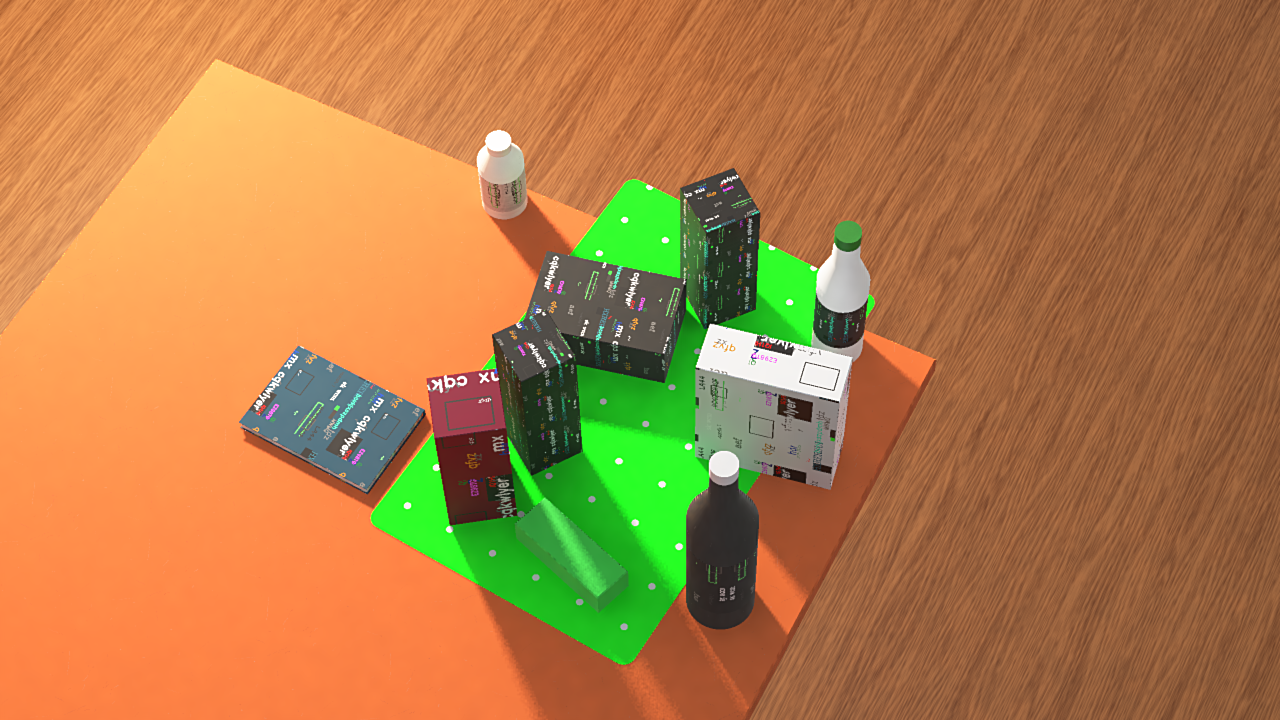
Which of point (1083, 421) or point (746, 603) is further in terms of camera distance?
point (1083, 421)

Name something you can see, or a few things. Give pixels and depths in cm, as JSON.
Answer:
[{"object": "box", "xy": [472, 446], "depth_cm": 253.2}]

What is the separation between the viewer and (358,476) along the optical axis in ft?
8.839

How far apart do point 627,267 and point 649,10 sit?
1.537 m

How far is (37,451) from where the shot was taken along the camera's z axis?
2733 millimetres

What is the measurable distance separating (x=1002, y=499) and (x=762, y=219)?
2.116 ft

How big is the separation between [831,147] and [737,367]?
1570 mm

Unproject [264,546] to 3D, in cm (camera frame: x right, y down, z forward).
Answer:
(-42.1, 20.9, 266.3)

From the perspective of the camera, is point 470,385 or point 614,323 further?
point 614,323

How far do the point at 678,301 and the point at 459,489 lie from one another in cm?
35.2

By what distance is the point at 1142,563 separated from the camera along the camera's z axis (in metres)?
3.630

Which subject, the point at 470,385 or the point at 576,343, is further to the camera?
the point at 576,343

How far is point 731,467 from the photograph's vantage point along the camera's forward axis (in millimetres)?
2362

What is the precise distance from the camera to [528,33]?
13.787 ft

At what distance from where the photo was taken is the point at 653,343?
8.928 feet

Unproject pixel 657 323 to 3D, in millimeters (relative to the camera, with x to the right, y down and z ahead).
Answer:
(20, -42, 2736)

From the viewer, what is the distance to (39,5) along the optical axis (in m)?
4.254

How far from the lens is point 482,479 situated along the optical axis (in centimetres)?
259.5
